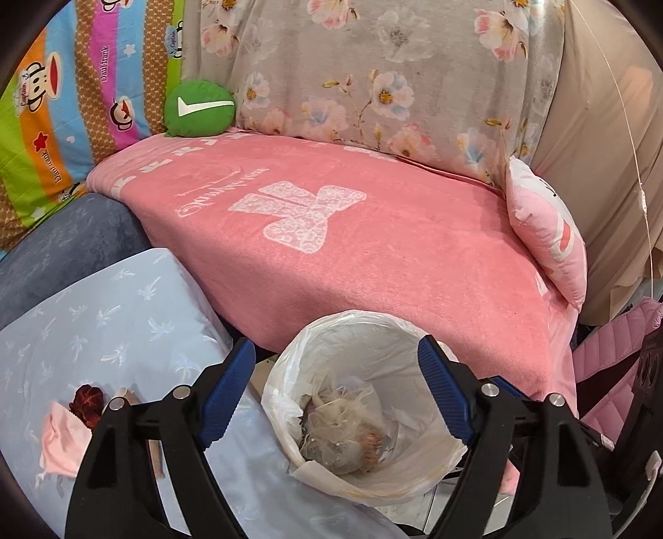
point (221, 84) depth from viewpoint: 87.8 centimeters.
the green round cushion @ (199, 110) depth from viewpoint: 83.7 centimeters.
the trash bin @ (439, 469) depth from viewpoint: 19.5 centimeters.
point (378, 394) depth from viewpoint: 42.4 centimeters.
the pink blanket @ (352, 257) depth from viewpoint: 40.8 centimeters.
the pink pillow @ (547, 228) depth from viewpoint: 43.2 centimeters.
